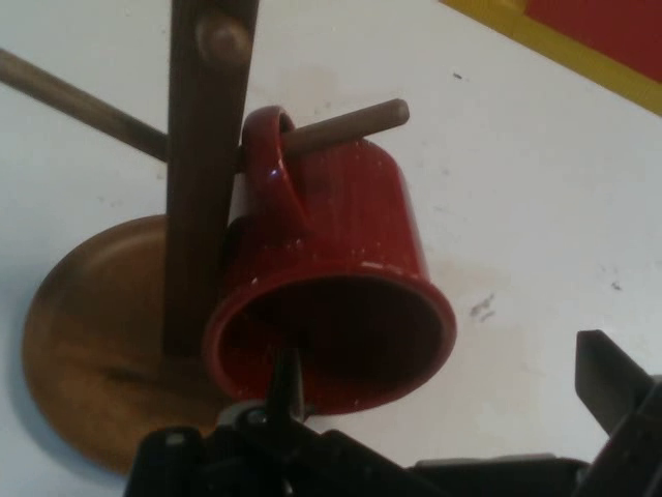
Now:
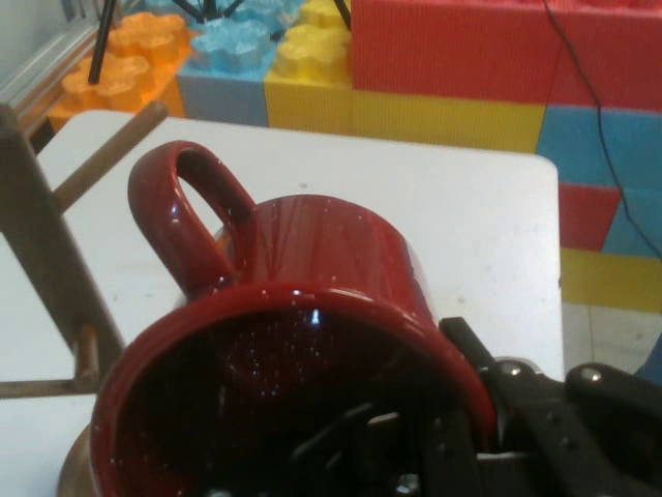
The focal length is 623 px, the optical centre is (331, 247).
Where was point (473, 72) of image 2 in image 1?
out of view
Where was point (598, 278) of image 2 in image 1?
out of view
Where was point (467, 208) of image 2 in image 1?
[647, 183]
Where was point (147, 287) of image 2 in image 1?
hidden
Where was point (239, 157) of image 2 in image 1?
[390, 17]
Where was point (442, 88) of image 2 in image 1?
[626, 54]
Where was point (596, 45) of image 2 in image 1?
out of view
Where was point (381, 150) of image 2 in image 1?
[559, 78]
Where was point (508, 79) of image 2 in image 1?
out of view
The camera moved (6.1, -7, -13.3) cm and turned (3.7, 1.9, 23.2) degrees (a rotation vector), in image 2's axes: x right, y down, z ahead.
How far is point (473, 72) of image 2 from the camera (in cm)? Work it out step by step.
In image 1: out of view, so can't triangulate
Depth ≈ 92.8 cm
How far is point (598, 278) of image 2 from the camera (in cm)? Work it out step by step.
In image 1: out of view, so can't triangulate
Depth ≈ 118.0 cm
